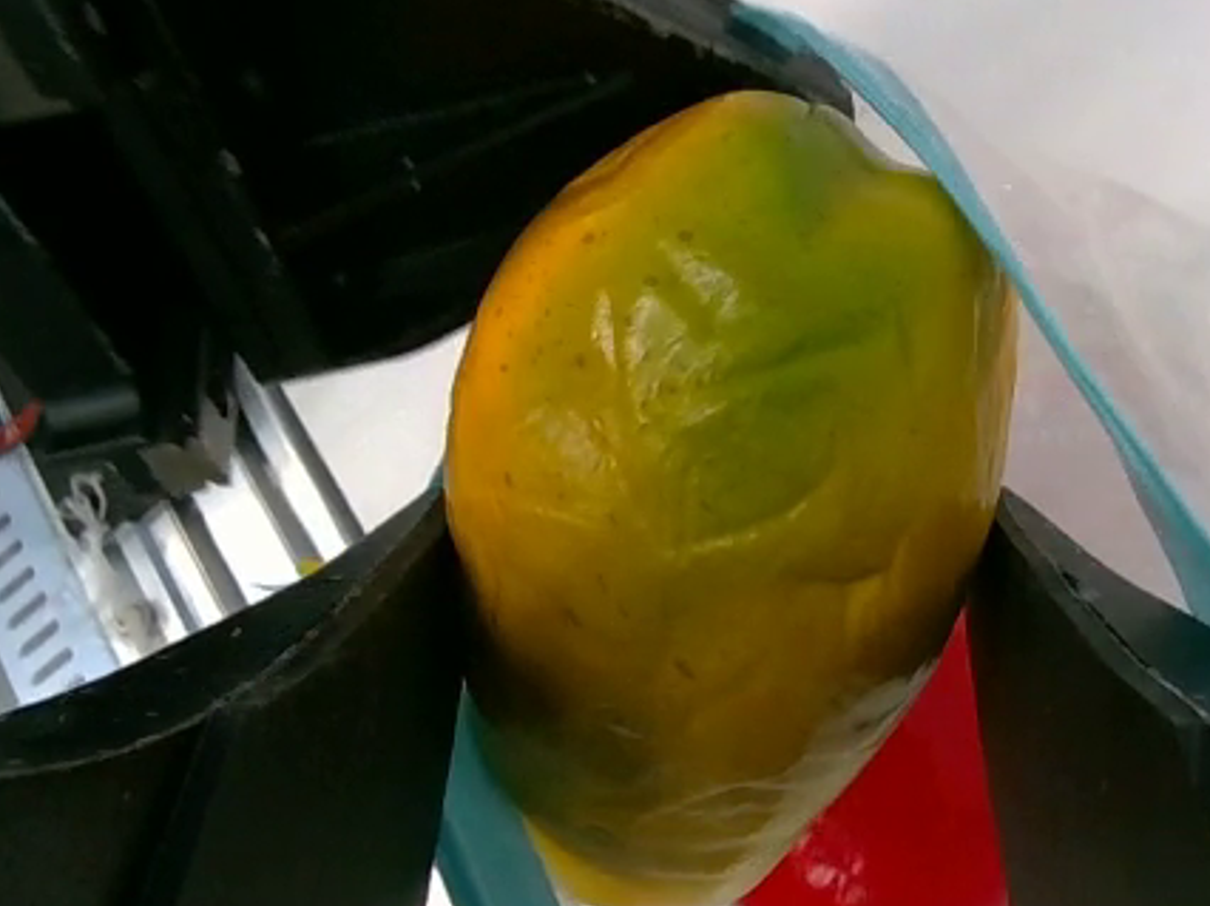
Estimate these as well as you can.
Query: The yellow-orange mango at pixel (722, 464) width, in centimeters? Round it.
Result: 6 cm.
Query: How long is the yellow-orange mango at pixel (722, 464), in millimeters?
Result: 96 mm.
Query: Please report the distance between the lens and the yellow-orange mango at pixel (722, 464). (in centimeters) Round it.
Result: 10 cm.
